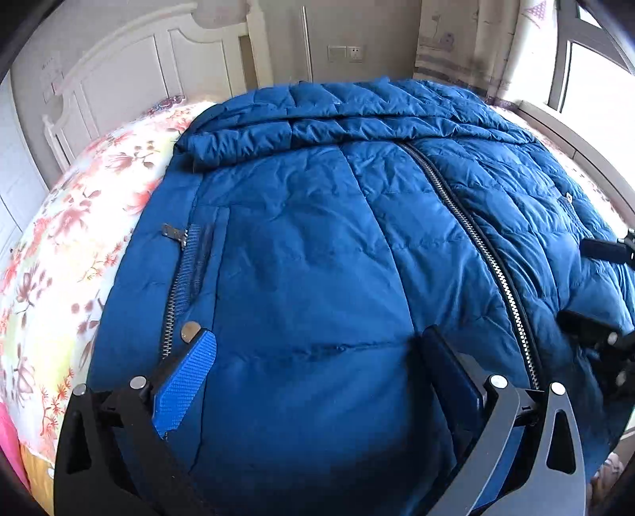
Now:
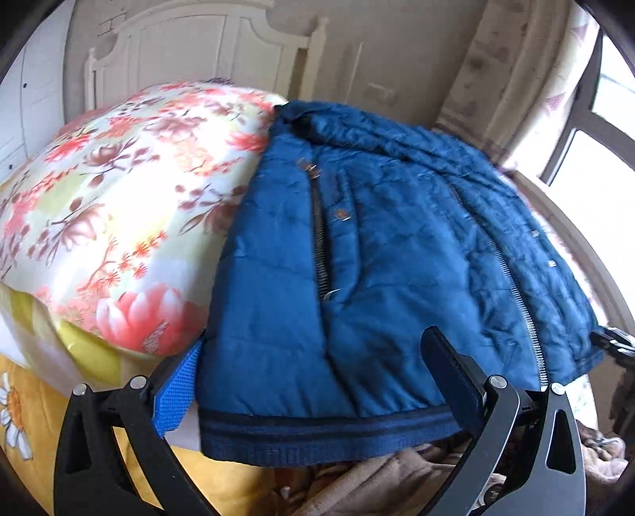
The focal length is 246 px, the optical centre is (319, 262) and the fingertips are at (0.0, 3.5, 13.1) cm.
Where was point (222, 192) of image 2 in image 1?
[104, 300]
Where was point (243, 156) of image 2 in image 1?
[133, 228]
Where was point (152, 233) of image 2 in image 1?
[63, 374]
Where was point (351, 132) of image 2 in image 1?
[245, 137]
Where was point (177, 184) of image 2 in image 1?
[73, 303]
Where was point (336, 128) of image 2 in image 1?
[221, 143]
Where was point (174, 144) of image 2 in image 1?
[66, 250]
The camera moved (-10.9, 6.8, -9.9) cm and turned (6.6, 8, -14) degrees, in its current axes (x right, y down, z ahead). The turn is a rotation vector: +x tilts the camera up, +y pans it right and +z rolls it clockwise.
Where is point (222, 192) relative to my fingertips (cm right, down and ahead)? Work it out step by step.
In image 1: (104, 300)
Lens distortion: too large to triangulate
Depth ≈ 21.4 cm
Right of the camera ≈ -9.2 cm
Down from the camera ≈ -6.6 cm
From the fingertips = (right, down, depth) - fingertips = (-9.2, -6.6, 21.4) - (0.0, 3.5, 13.1) = (-9.2, -10.1, 8.3) cm
Is that point where the fingertips would close? no
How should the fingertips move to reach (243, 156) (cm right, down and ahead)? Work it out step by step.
In image 1: (133, 228)
Lens distortion: too large to triangulate
Depth ≈ 27.5 cm
Right of the camera ≈ -9.4 cm
Down from the camera ≈ -13.1 cm
From the fingertips = (right, down, depth) - fingertips = (-9.4, -13.1, 27.5) - (0.0, 3.5, 13.1) = (-9.4, -16.6, 14.4) cm
Is that point where the fingertips would close? no
